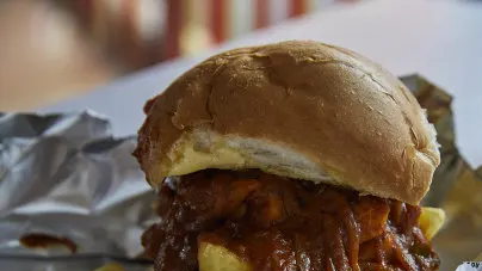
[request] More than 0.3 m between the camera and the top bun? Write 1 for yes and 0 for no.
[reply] 1
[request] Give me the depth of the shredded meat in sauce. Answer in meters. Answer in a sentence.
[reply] The camera is separated from the shredded meat in sauce by 0.515 m.
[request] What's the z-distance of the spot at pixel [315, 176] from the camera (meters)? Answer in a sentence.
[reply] The z-distance from the camera to the spot at pixel [315, 176] is 0.523 m.
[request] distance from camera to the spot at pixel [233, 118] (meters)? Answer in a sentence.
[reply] The spot at pixel [233, 118] is at a depth of 0.515 m.
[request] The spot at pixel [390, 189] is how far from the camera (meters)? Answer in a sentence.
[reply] The picture puts the spot at pixel [390, 189] at a depth of 0.521 m.
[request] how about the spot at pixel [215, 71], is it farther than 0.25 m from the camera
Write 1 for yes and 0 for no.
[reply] 1
